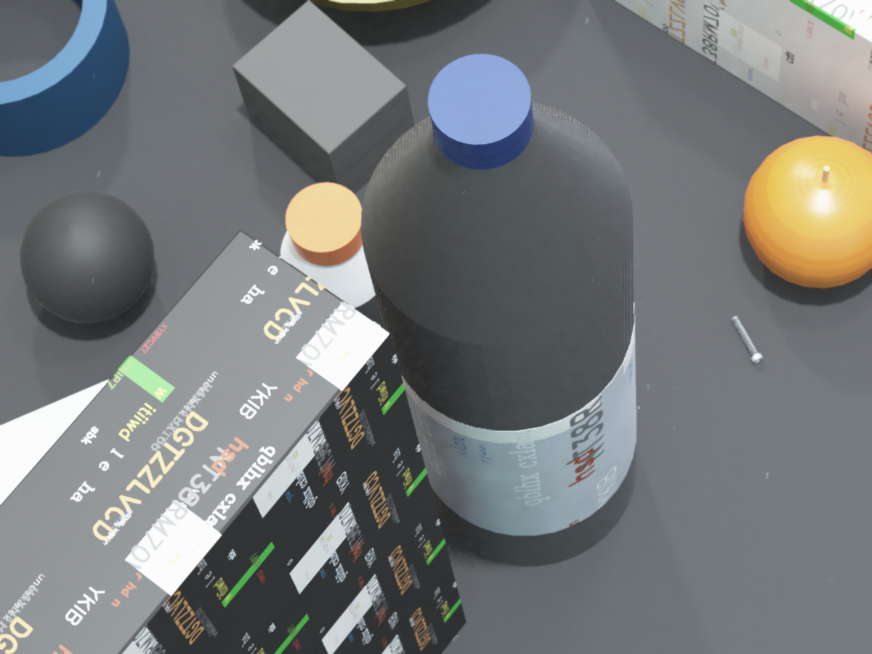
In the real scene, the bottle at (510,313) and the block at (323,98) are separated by 28.6 centimetres, point to point.
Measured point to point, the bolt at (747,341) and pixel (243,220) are 22.7 centimetres apart.
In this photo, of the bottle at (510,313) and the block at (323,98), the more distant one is the block.
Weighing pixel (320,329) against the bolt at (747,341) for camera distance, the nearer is pixel (320,329).
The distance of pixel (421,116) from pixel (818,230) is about 19.6 centimetres.
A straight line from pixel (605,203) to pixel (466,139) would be 7.5 centimetres long.
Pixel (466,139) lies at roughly 65.7 centimetres from the camera.
